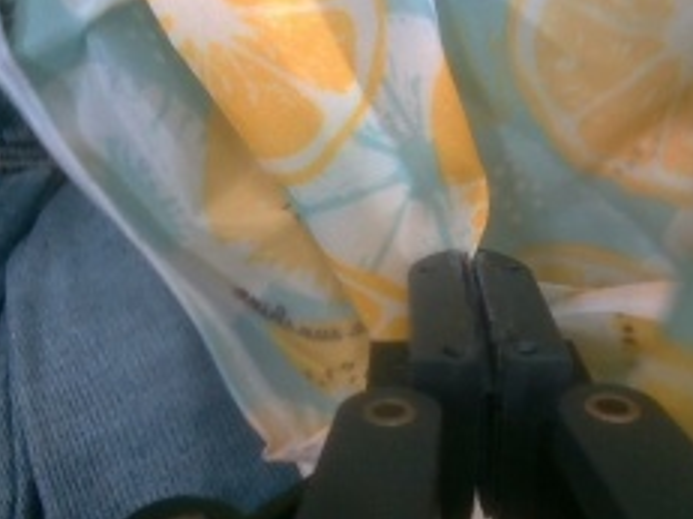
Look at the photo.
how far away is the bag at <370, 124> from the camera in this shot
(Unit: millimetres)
107 mm.
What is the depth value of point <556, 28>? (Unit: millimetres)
123 mm.
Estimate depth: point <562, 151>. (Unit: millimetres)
134 mm.
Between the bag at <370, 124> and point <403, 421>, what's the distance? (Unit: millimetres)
53 mm.
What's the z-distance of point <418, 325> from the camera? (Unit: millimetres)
88 mm.
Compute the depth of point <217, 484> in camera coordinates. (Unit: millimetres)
201 mm.
